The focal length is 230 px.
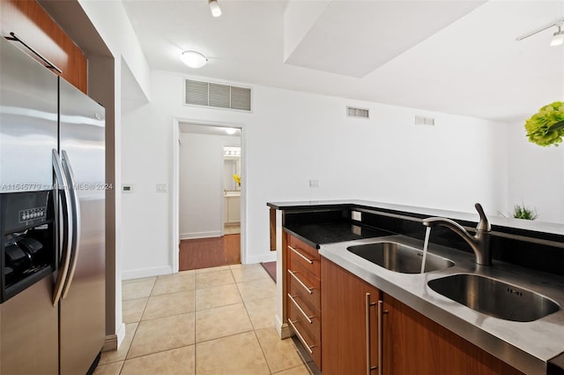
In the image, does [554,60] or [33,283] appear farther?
[554,60]

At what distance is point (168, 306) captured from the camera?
2.34m

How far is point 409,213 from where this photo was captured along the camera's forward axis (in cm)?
153

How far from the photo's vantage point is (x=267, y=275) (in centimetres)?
310

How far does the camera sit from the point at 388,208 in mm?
1724

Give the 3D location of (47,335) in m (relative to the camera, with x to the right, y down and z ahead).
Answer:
(-1.04, 0.65, 1.03)

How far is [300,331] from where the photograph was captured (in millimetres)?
1616

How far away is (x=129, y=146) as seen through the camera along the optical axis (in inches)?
118

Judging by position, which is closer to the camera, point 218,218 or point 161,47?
point 161,47

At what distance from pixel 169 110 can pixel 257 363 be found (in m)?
3.05

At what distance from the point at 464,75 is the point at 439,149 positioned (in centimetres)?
215

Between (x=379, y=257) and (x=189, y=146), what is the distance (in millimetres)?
4651

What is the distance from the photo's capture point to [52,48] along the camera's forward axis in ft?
4.02

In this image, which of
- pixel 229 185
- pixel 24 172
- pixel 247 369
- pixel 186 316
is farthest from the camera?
pixel 229 185

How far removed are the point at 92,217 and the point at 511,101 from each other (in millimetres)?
6609

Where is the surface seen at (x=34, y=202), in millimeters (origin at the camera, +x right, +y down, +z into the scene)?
(-1000, 61, 945)

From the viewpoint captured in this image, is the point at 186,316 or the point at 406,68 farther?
the point at 406,68

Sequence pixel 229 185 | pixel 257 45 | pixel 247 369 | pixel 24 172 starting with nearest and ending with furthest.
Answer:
pixel 24 172 → pixel 247 369 → pixel 257 45 → pixel 229 185

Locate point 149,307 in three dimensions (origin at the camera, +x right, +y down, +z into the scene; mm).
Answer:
(-1321, 1193, 2326)

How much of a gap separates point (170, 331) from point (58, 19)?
2288 mm

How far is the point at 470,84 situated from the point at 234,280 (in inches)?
181

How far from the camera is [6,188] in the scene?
80cm

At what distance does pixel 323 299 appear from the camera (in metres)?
1.31
